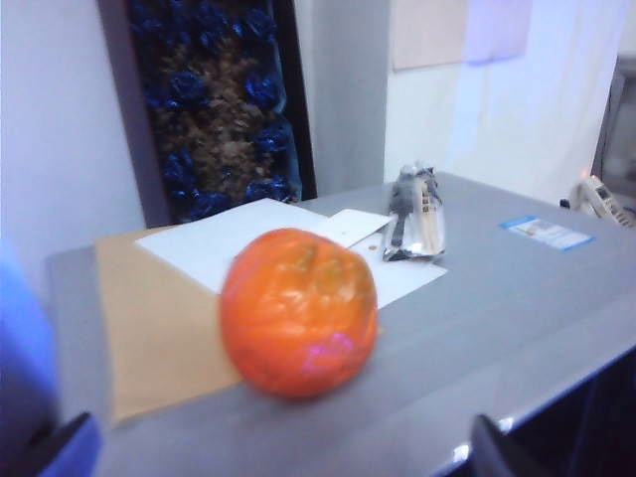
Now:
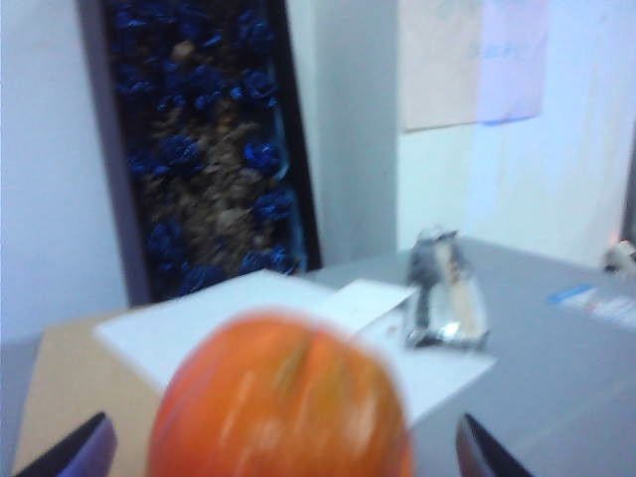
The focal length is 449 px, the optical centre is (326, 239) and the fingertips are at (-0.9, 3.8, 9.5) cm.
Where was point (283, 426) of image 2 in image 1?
[302, 293]
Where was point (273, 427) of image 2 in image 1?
[296, 294]
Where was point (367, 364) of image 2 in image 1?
[352, 258]
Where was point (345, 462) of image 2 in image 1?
[337, 313]
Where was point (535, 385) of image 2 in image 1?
[472, 288]
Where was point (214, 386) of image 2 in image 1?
[260, 274]
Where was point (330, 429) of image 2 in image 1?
[329, 294]
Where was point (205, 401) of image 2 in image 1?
[255, 282]
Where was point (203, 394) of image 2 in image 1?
[253, 278]
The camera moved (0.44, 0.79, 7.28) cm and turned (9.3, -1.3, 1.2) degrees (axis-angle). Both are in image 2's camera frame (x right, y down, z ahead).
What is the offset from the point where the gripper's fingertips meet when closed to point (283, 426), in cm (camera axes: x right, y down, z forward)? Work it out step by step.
Match in image 1: (302, 293)
Lens distortion: small
Without the rotation = (302, 293) rotated by (-9.3, 1.3, -1.2) degrees = (314, 369)
Disparity in y = 369 − 426 = -57 px
Pixels from centre = 369 − 239 = 130 px
Depth = (focal length × move down − pixels from centre × move ahead) / disparity = (449 × 0.79 − 130 × 7.28) / (-57) = (354.71 − 946.4) / (-57) = -591.69 / (-57) = 10.4 cm
Right of the camera = (x − centre x) × depth / focal length = (283 − 326) × 10.4 / 449 = -1.0 cm
Down from the camera = (y − centre y) × depth / focal length = (426 − 239) × 10.4 / 449 = 4.3 cm
Offset = (right, down, depth) − fingertips = (-1.0, 4.3, 10.4) − (-0.9, 3.8, 9.5) = (-0.1, 0.5, 0.9) cm
Would the fingertips close on that exact spot? maybe
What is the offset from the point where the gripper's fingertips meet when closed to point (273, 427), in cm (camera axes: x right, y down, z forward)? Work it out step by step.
Match in image 1: (296, 294)
Lens distortion: small
Without the rotation = (296, 294) rotated by (-9.3, 1.3, -1.2) degrees = (307, 371)
Disparity in y = 371 − 427 = -56 px
Pixels from centre = 371 − 239 = 132 px
Depth = (focal length × move down − pixels from centre × move ahead) / disparity = (449 × 0.79 − 132 × 7.28) / (-56) = (354.71 − 960.96) / (-56) = -606.25 / (-56) = 10.8 cm
Right of the camera = (x − centre x) × depth / focal length = (273 − 326) × 10.8 / 449 = -1.3 cm
Down from the camera = (y − centre y) × depth / focal length = (427 − 239) × 10.8 / 449 = 4.5 cm
Offset = (right, down, depth) − fingertips = (-1.3, 4.5, 10.8) − (-0.9, 3.8, 9.5) = (-0.4, 0.7, 1.3) cm
Would the fingertips close on that exact spot? maybe
